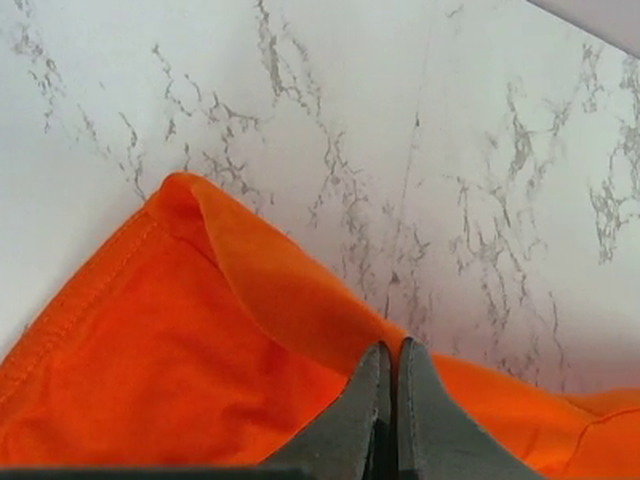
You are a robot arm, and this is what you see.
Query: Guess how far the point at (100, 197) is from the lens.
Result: about 10.6 in
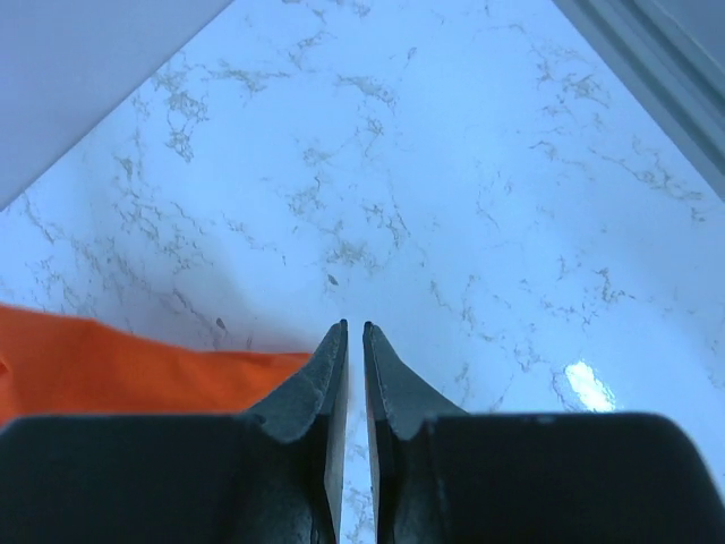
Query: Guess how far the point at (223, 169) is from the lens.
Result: about 18.3 in
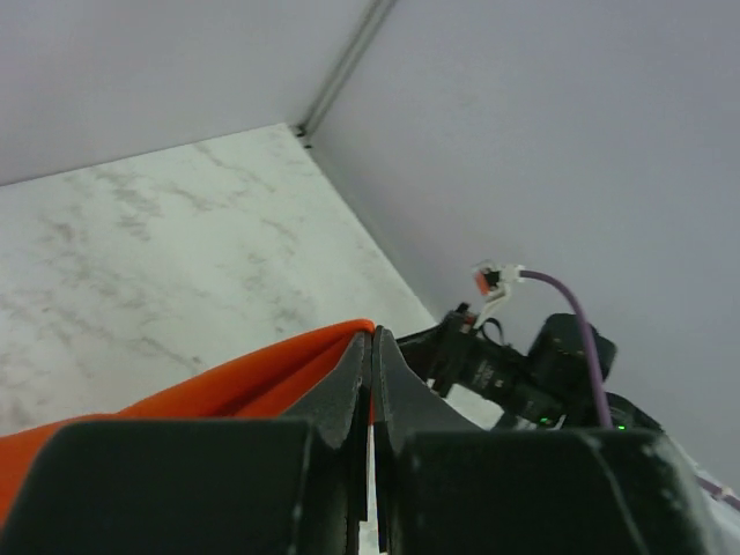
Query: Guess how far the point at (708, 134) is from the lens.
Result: about 21.9 in
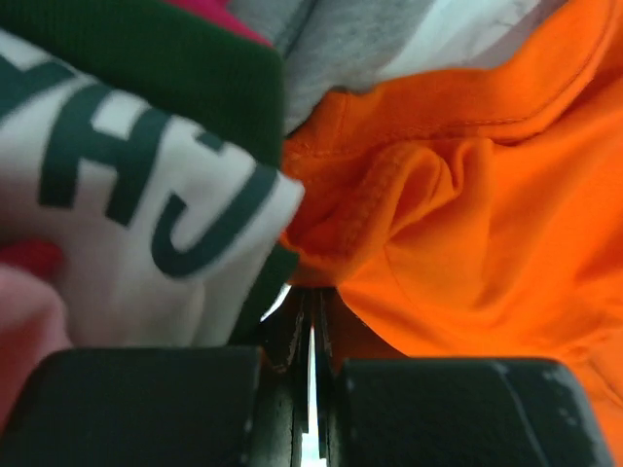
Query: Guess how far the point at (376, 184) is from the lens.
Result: about 4.9 in
